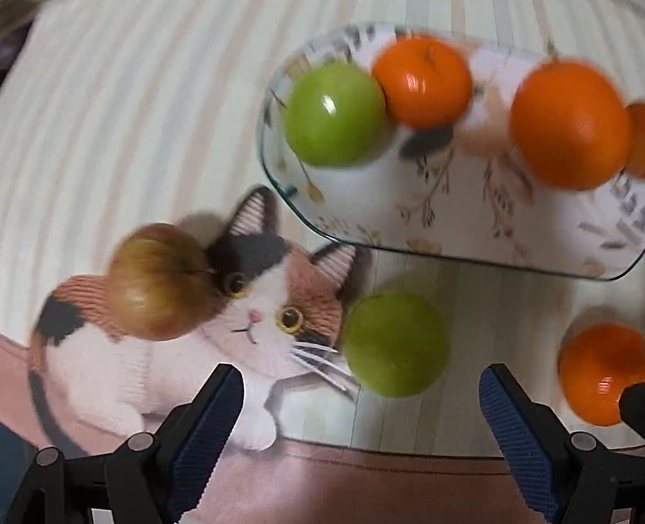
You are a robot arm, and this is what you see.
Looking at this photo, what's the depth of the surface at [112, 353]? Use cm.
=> roughly 22.2 centimetres
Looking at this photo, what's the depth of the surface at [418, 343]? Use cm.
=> roughly 15.4 centimetres
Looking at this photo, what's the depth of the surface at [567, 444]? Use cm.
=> roughly 6.2 centimetres
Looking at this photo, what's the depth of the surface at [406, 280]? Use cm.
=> roughly 21.2 centimetres
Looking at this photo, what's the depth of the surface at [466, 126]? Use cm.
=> roughly 21.6 centimetres
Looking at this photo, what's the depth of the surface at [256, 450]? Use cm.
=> roughly 20.2 centimetres
